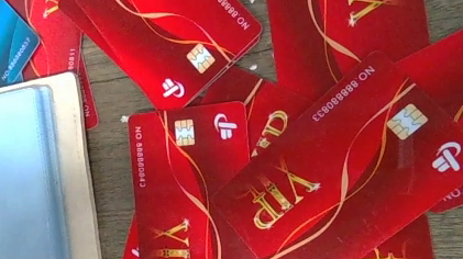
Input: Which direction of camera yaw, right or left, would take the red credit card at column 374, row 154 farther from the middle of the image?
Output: left
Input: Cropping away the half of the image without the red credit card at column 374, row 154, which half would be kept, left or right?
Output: right
